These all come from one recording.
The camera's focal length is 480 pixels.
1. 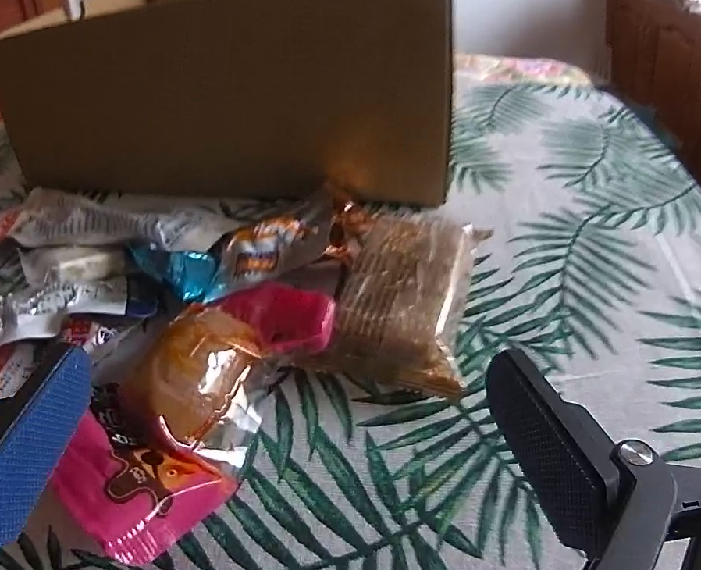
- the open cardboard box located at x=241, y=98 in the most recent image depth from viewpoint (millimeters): 217
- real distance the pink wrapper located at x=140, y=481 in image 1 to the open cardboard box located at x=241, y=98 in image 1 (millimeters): 178
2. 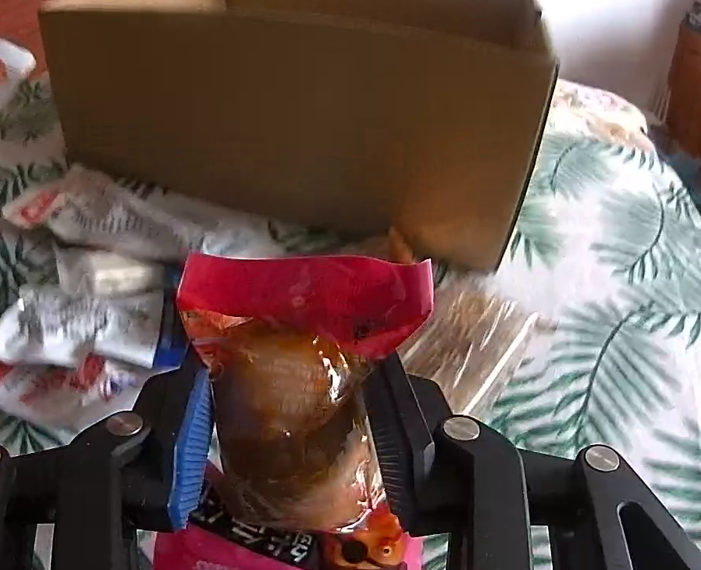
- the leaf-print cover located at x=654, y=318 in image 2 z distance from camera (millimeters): 232
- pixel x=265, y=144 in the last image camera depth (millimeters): 205
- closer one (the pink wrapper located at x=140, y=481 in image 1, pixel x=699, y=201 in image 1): pink wrapper located at x=140, y=481 in image 1
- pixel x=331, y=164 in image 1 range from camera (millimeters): 238
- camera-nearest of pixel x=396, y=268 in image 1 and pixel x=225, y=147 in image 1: pixel x=396, y=268 in image 1
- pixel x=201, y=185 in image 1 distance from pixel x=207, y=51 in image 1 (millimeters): 81
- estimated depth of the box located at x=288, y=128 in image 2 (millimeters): 196
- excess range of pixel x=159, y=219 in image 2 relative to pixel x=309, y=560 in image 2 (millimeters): 150
